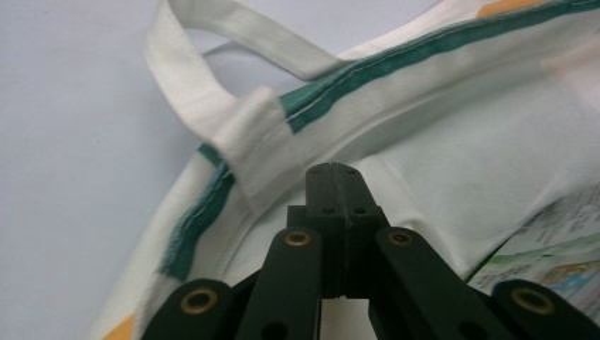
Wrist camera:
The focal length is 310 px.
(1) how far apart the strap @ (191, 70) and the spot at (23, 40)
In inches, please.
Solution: It comes to 6.0 in.
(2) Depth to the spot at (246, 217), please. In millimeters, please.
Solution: Looks like 100 mm.
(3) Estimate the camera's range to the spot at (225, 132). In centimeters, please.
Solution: 8.3 cm or so.
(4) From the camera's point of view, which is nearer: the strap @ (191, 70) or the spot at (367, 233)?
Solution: The spot at (367, 233) is nearer.
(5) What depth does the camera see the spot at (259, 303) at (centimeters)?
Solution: I'd estimate 5.3 cm.
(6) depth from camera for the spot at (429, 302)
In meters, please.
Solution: 0.052 m, roughly.
